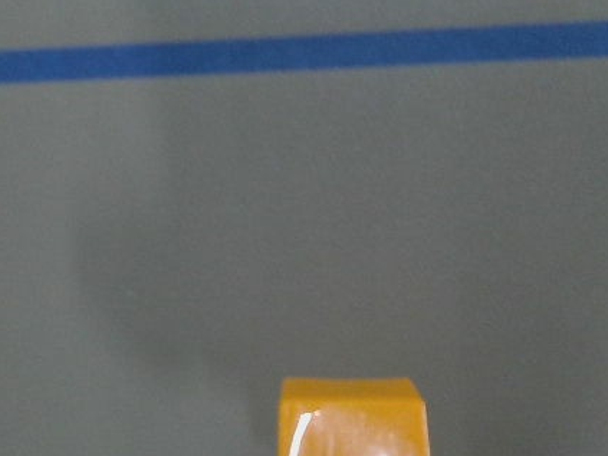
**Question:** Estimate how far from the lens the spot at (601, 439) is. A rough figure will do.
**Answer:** 19 centimetres, roughly.

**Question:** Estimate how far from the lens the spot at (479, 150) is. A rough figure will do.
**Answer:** 19 centimetres, roughly.

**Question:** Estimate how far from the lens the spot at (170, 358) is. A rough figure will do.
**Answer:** 20 centimetres, roughly.

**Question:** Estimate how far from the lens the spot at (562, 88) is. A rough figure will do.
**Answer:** 18 centimetres, roughly.

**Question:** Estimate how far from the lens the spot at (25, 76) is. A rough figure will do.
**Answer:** 20 centimetres, roughly.

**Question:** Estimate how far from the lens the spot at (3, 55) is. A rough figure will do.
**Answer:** 20 centimetres, roughly.

